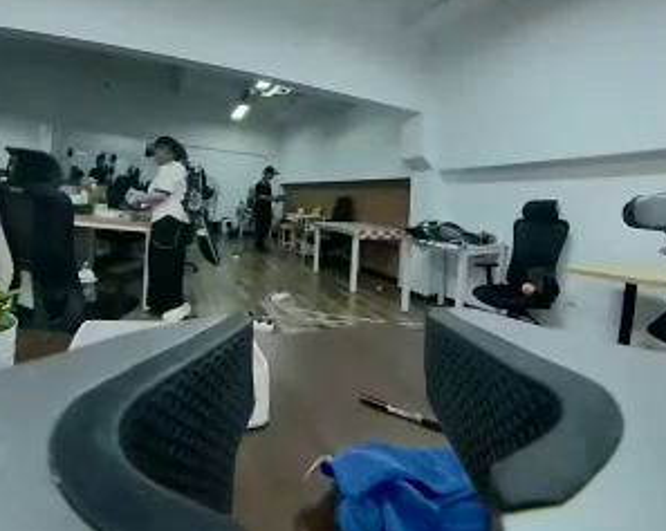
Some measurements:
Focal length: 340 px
What's the depth of the surface at 321,32 in this frame? Use m. Answer in JSON.
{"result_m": 2.64}
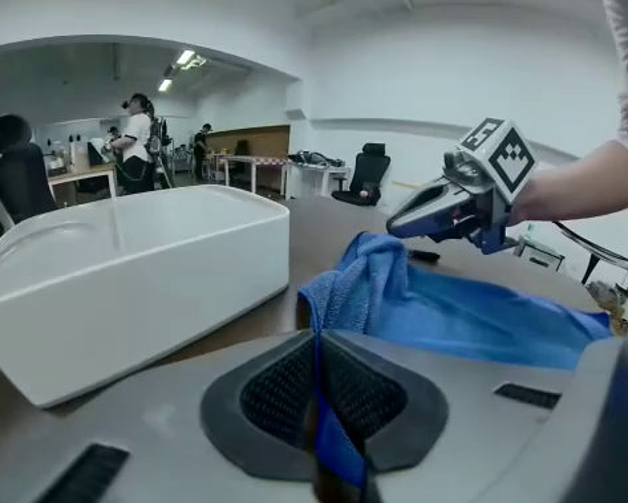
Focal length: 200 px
What's the depth of the surface at 183,94 in this frame? Use m. Answer in JSON.
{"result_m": 3.94}
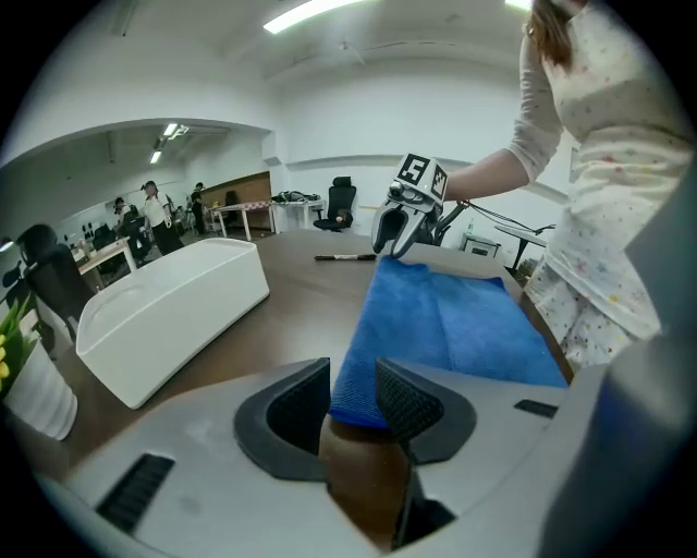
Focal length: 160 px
What's the depth of the surface at 310,284 in this frame? Use m. Answer in JSON.
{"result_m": 0.29}
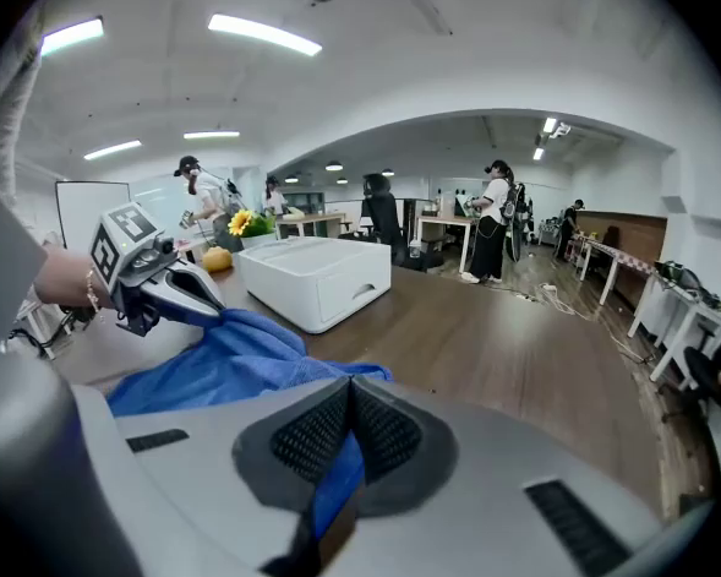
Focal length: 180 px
What's the depth of the surface at 249,234 in this frame? Use m. Answer in JSON.
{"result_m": 0.45}
